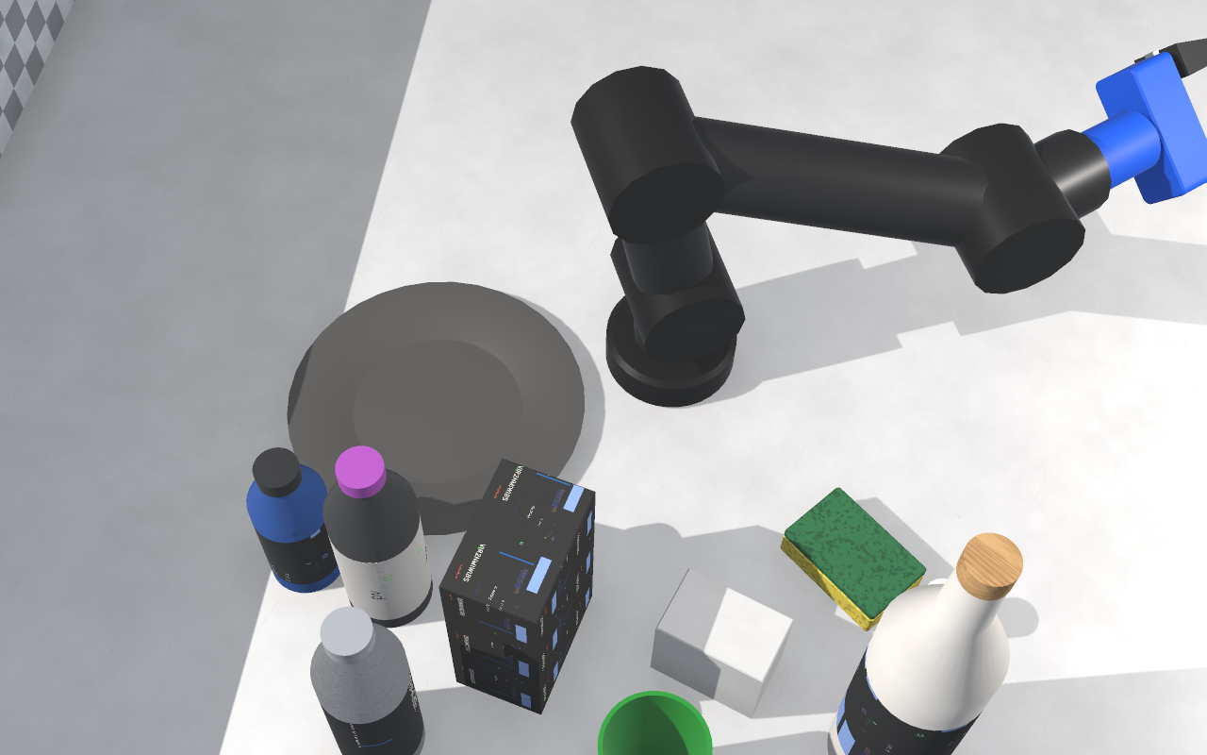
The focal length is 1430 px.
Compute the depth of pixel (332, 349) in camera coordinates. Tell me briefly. About 1126 millimeters from the camera.
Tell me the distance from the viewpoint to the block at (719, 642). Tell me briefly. About 939 millimeters from the camera.
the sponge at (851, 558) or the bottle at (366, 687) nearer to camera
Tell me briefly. The bottle is closer.
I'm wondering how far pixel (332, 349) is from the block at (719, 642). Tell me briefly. Straight line: 396 millimeters.
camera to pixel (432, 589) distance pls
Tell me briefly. It's 1030 millimeters away.
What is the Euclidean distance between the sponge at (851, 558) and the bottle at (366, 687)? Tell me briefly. Looks like 369 millimeters.
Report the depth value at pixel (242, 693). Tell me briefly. Pixel (242, 693) sits about 988 millimeters away.
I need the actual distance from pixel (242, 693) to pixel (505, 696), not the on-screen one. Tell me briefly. My estimate is 183 millimeters.
